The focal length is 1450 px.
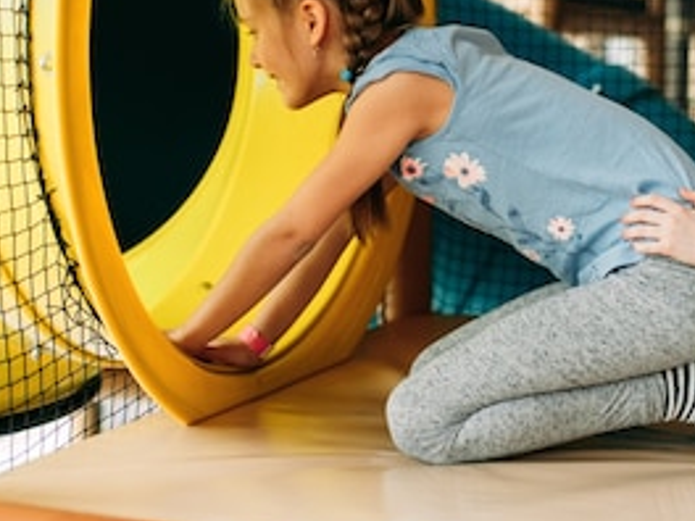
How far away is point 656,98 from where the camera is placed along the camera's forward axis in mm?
2476

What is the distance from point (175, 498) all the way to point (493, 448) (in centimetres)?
33

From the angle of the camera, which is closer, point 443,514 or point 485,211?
point 443,514

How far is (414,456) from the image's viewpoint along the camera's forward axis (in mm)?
1518

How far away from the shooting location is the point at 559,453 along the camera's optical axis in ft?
5.07

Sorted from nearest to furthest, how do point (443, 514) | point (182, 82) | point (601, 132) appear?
point (443, 514)
point (601, 132)
point (182, 82)

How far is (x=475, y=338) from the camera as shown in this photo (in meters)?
1.54

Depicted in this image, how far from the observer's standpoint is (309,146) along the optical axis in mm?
2175

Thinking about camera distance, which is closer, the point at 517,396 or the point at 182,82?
the point at 517,396

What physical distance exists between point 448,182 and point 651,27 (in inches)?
85.2

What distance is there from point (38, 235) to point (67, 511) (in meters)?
0.57

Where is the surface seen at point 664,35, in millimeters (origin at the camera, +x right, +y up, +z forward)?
(822, 584, 3681)

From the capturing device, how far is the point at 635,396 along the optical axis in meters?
1.52

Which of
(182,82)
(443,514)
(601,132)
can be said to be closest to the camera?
(443,514)

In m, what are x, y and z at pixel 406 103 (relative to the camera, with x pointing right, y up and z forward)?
(0.06, 0.17, 1.55)

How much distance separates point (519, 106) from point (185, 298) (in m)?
0.74

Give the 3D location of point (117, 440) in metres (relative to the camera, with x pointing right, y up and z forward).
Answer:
(-0.24, -0.19, 1.60)

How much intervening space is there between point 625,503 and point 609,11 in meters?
2.32

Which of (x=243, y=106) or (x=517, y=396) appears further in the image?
(x=243, y=106)

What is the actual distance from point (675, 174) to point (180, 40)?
0.94m

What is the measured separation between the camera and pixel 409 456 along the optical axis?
5.02 feet

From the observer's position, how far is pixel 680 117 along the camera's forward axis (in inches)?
97.3

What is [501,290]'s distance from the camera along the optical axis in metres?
2.40
